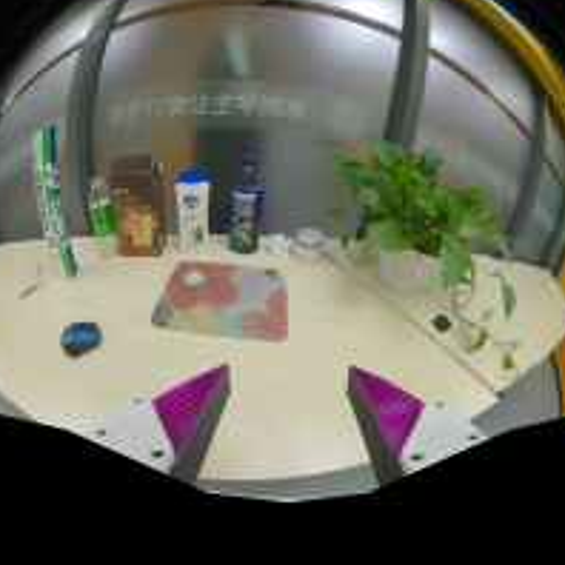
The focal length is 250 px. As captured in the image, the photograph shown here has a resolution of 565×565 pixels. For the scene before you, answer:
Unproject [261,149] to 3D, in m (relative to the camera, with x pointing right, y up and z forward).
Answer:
(-0.063, 0.375, 0.636)

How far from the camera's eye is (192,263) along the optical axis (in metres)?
0.560

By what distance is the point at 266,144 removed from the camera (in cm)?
62.6

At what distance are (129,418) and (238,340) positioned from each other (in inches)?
13.43

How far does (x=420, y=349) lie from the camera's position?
1.470ft

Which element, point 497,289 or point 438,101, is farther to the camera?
point 497,289

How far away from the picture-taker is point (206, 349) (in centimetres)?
39.2

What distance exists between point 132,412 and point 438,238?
557mm

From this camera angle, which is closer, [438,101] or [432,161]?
[432,161]

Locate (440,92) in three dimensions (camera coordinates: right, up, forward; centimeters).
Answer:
(51.8, 62.2, 49.6)

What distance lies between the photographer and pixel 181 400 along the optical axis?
0.106 metres

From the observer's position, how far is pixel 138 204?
1.553 ft

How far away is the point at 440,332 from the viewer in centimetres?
49.3

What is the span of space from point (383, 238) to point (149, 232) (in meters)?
0.507

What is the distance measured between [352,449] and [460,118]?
1010 mm

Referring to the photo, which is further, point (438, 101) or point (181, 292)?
point (438, 101)

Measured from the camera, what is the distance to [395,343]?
45.3 centimetres

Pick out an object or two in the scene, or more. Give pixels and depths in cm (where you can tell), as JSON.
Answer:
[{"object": "white bottle", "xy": [192, 212], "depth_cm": 52.8}, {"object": "potted plant", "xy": [412, 221], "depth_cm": 45.3}, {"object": "brown box", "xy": [138, 204], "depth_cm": 47.3}, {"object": "green-and-white tube", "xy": [55, 204]}, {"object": "pale table", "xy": [283, 358], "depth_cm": 40.2}, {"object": "small jar", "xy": [312, 243], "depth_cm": 58.8}]
